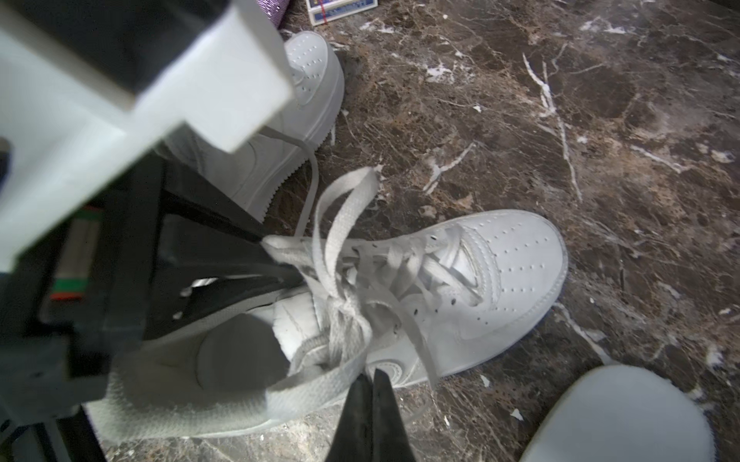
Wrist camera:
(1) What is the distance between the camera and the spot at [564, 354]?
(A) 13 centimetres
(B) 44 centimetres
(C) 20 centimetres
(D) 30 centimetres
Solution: C
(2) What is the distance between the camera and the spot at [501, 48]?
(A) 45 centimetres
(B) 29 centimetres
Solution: B
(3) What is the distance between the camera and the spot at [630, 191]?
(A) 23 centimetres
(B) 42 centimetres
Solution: A
